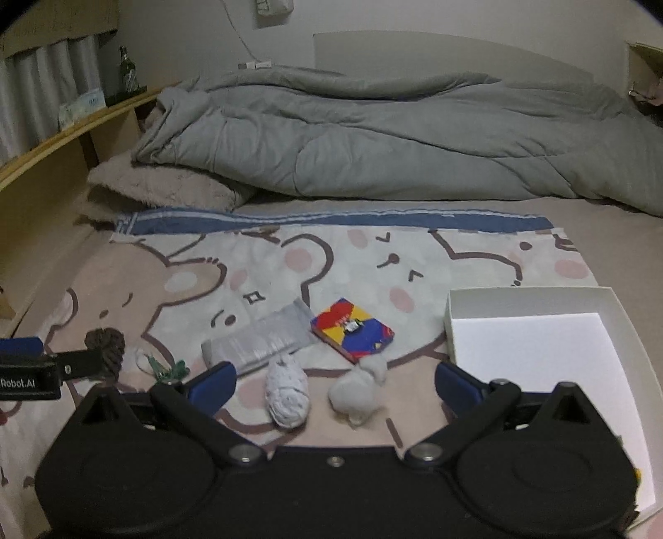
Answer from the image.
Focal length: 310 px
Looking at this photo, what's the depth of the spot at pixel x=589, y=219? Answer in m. Depth: 0.558 metres.
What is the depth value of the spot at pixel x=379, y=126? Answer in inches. It's roughly 26.0 inches from the lens.
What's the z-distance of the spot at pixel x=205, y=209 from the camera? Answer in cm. That's 61.0 centimetres.
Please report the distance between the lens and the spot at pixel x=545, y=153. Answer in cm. Estimated at 57.9 centimetres.
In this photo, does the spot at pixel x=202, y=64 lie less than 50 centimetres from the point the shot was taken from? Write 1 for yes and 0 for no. 0
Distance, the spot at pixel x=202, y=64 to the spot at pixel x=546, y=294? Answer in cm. About 137.5 centimetres.
